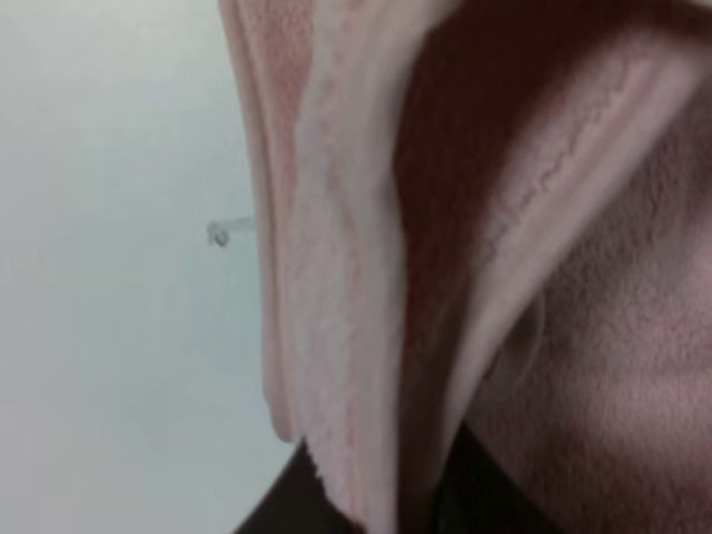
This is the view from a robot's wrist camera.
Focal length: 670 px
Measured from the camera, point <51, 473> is 228 mm away.
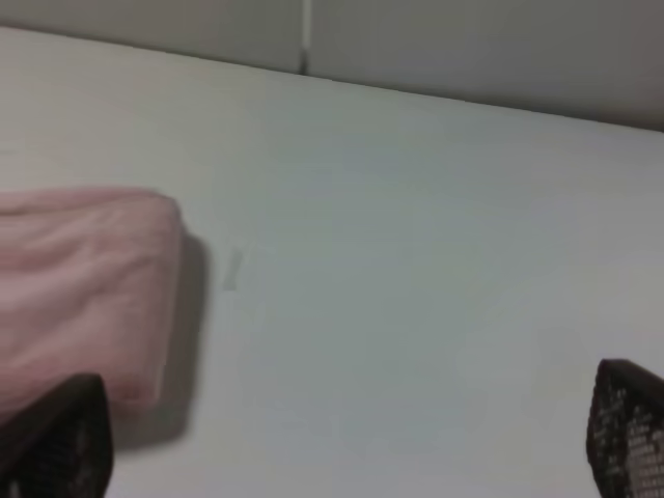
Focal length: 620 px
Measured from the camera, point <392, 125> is 594 mm away.
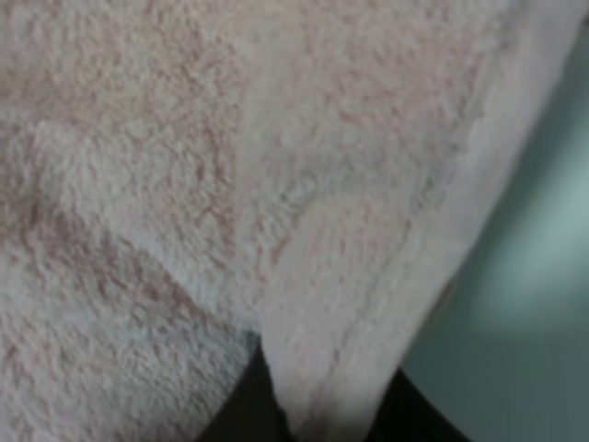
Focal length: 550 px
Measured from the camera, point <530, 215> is 110 mm away.
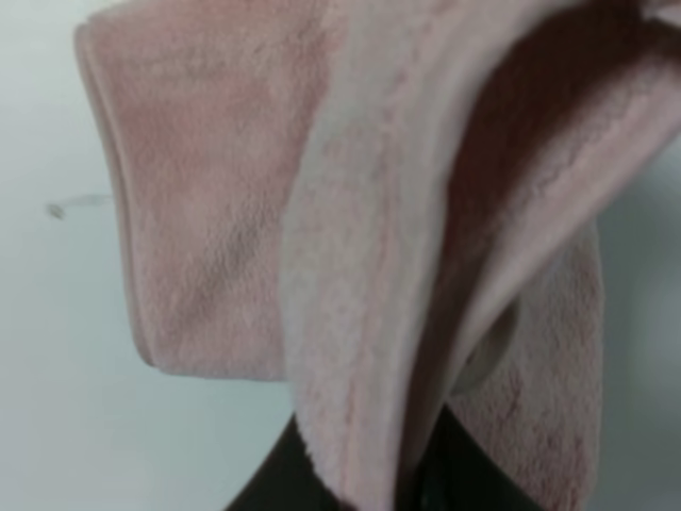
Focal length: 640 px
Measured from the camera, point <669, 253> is 277 mm away.
